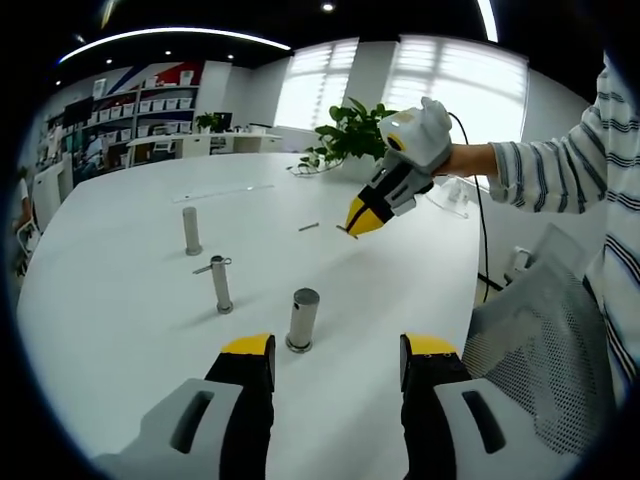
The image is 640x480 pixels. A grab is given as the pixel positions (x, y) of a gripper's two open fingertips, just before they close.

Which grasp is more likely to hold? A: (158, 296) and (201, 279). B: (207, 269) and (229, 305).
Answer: B

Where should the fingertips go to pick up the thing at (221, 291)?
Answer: [[209, 272], [236, 298]]

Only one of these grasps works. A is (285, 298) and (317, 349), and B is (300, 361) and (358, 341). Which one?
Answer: A

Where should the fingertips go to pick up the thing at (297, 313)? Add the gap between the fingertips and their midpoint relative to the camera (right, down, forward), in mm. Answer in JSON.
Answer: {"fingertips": [[278, 317], [326, 326]], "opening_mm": 41, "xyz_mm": [-26, 65, 168]}

